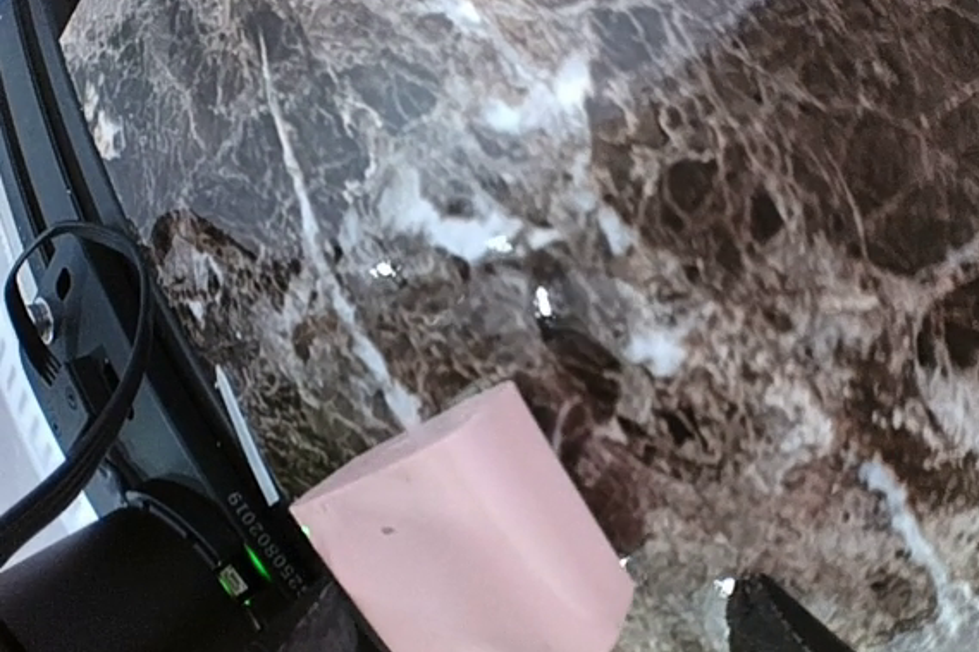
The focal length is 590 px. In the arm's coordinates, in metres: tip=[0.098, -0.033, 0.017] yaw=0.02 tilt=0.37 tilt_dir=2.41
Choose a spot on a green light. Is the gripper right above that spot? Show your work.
Green light: pixel (258, 561)
Where the gripper would land: (550, 612)
Error right in the picture: about -0.072 m
Error up in the picture: about -0.011 m, after correcting for the viewing angle (in raw pixels, the point is above the landing spot)
Picture right, in the arm's axes = (cos(yaw), sin(yaw)) = (cos(0.02), sin(0.02)) = (1.000, 0.020)
Picture up, in the arm's axes = (-sin(yaw), cos(yaw)) = (-0.020, 1.000)
Move = error right * picture right + error up * picture up = -0.072 * (1.000, 0.020) + (-0.011) * (-0.020, 1.000) = (-0.072, -0.012) m
Target = tip + move = (0.098, -0.033) + (-0.072, -0.012) = (0.026, -0.045) m
Distance to move = sqrt((-0.072)^2 + (-0.012)^2) = 0.073 m
Lined up (within 0.02 m)? 0.073 >= 0.02, so no
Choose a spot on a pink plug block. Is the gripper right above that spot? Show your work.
Pink plug block: pixel (467, 547)
Where the gripper would land: (550, 612)
Error right in the picture: about -0.008 m
Error up in the picture: about 0.023 m
Picture right, in the arm's axes = (cos(yaw), sin(yaw)) = (cos(0.02), sin(0.02)) = (1.000, 0.020)
Picture up, in the arm's axes = (-sin(yaw), cos(yaw)) = (-0.020, 1.000)
Move = error right * picture right + error up * picture up = -0.008 * (1.000, 0.020) + 0.023 * (-0.020, 1.000) = (-0.008, 0.023) m
Target = tip + move = (0.098, -0.033) + (-0.008, 0.023) = (0.090, -0.010) m
Distance to move = sqrt((-0.008)^2 + 0.023^2) = 0.024 m
Lined up (within 0.02 m)? 0.024 >= 0.02, so no
